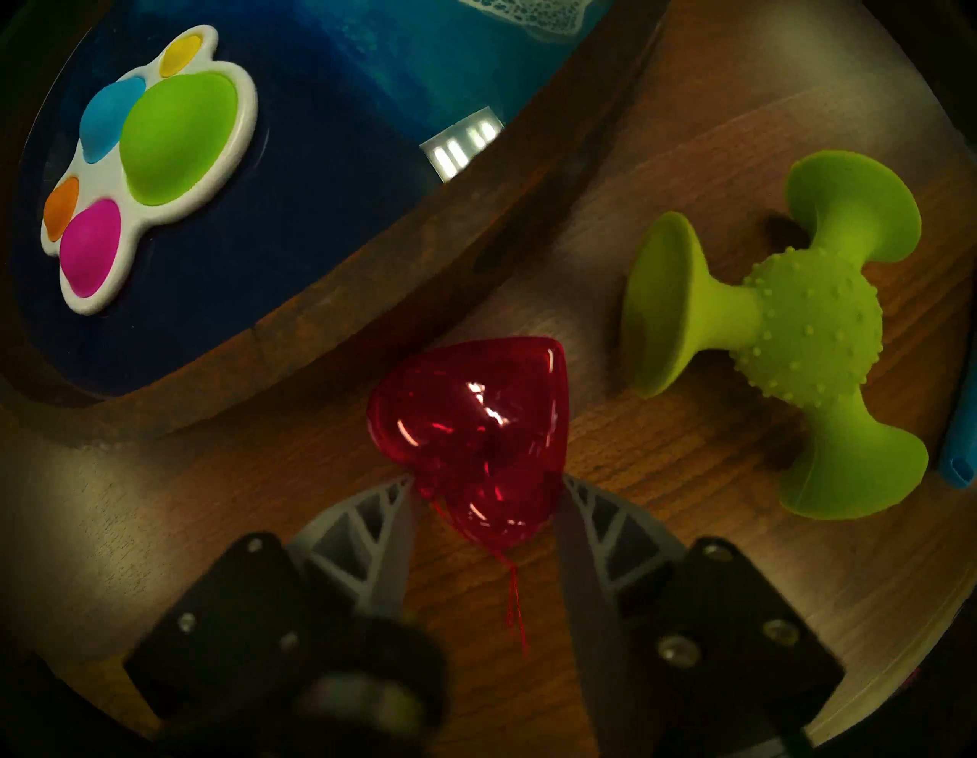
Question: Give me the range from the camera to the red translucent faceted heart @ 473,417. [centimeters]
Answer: 11.5 cm

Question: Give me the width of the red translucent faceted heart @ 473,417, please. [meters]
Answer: 0.058 m

